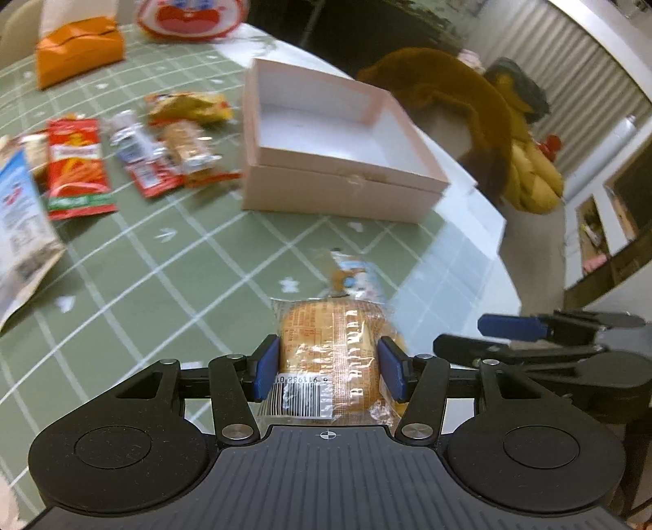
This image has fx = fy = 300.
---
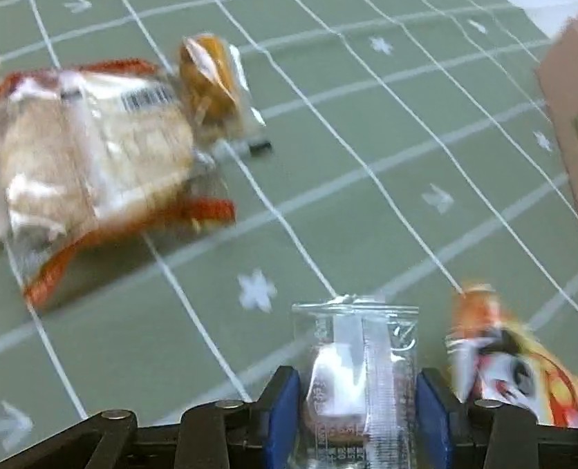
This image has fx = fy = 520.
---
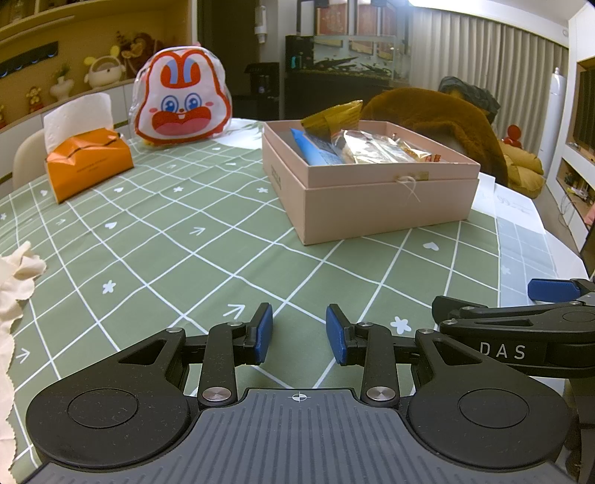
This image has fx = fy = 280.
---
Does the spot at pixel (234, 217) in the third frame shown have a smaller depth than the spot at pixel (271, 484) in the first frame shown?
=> no
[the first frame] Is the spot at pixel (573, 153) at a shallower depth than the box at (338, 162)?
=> no
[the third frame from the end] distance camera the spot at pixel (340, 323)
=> about 148 millimetres
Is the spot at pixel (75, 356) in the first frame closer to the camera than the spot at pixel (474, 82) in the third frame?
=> yes
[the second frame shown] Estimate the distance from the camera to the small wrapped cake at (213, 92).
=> about 214 millimetres
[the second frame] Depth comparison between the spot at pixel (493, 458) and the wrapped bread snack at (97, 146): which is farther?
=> the wrapped bread snack at (97, 146)
